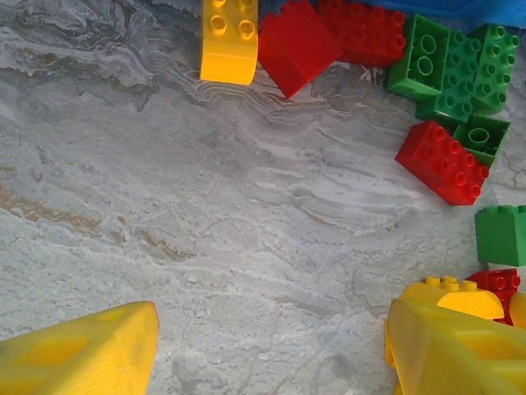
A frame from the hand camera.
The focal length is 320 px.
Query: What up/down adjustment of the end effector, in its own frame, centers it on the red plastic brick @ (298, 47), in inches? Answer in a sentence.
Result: For the arm to point straight at the red plastic brick @ (298, 47), its up/down shift in the gripper frame is 2.8 inches up.
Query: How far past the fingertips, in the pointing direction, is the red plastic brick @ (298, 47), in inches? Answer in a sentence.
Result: The gripper's remaining advance to be level with the red plastic brick @ (298, 47) is 5.2 inches.
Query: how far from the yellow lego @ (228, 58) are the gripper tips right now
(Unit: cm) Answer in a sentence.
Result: The distance separating the yellow lego @ (228, 58) from the fingertips is 14.7 centimeters.
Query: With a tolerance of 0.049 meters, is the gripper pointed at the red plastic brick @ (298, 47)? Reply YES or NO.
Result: NO
